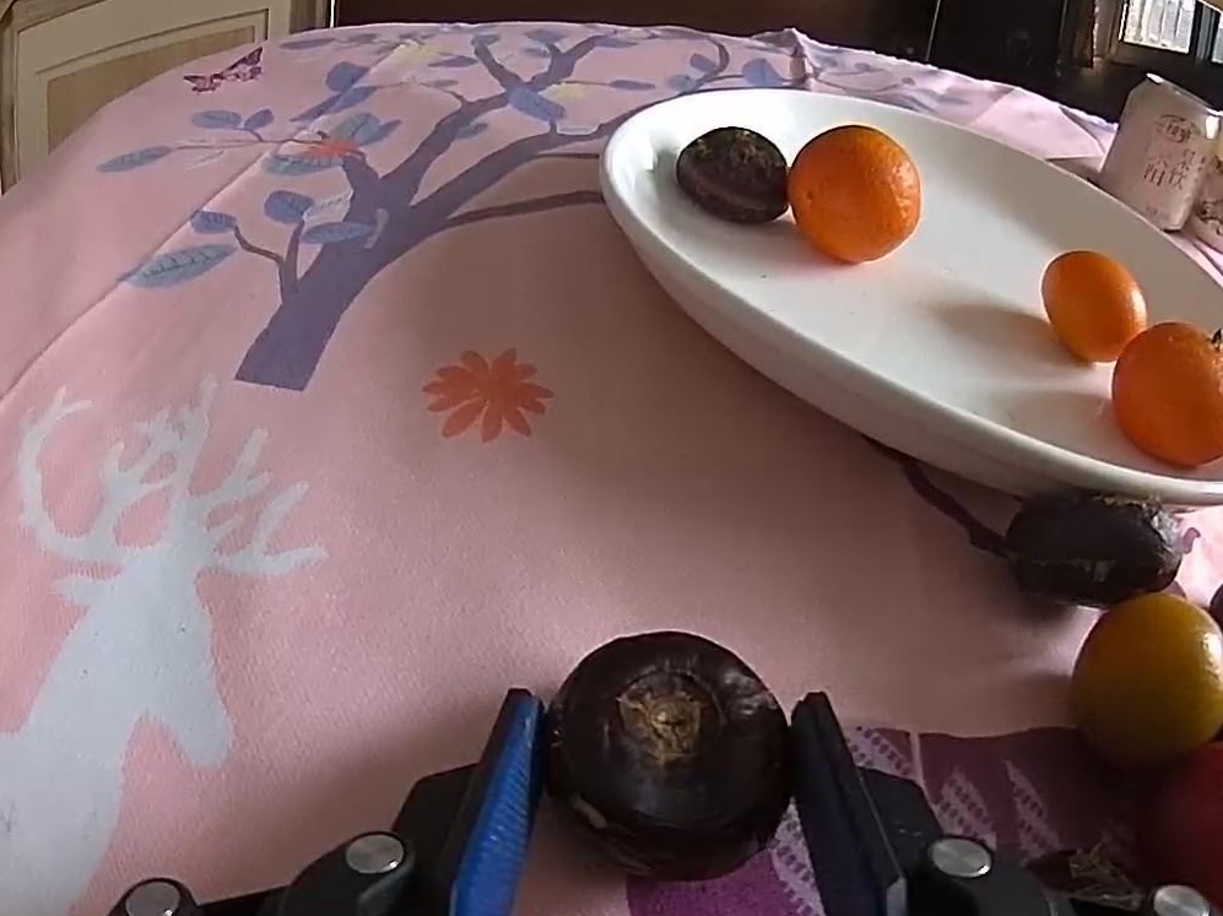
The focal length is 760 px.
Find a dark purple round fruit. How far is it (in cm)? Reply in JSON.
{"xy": [671, 743], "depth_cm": 10.8}
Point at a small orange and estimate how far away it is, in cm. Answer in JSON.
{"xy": [1175, 378], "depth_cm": 17.3}
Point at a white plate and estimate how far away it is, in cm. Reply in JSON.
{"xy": [930, 345], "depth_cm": 21.8}
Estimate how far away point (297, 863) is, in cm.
10.8
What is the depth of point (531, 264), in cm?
22.6
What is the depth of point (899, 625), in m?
0.156
